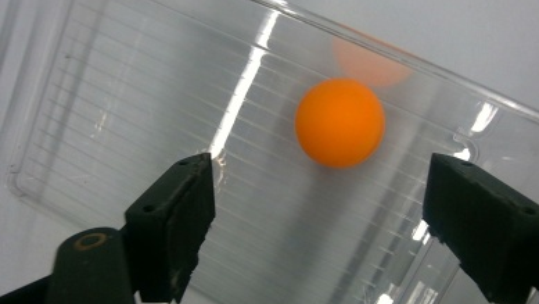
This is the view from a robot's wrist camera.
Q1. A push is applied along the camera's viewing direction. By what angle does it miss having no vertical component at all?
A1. 75°

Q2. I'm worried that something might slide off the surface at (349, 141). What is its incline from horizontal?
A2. 19°

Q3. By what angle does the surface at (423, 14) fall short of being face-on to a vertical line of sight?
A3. 0°

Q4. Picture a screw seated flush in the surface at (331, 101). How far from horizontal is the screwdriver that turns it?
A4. 73°

